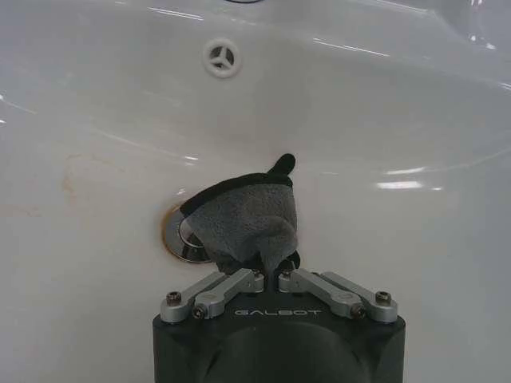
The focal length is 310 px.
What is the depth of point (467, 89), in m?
0.220
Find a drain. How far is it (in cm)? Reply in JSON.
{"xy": [181, 242], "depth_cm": 24.3}
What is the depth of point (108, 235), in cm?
23.7
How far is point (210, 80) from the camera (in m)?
0.235
